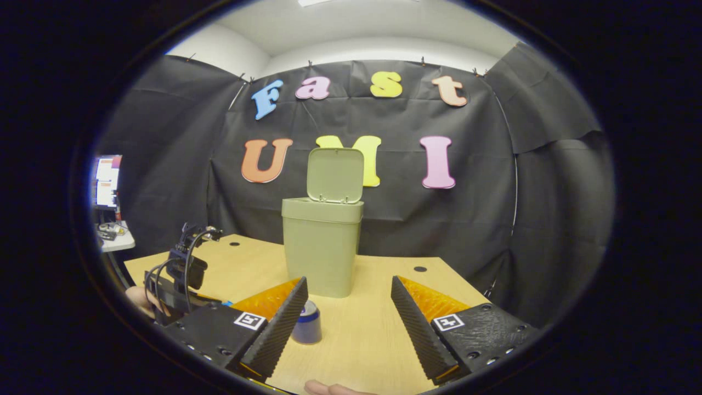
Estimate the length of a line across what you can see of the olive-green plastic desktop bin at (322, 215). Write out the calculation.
Real size ~ 18.8 cm
Edge pixels: (282, 216), (360, 224)
Apparent size = sqrt((360 - 282)**2 + (224 - 216)**2) = 78 px
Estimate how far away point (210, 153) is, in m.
0.798
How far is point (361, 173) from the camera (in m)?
0.565
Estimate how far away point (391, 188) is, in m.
0.828
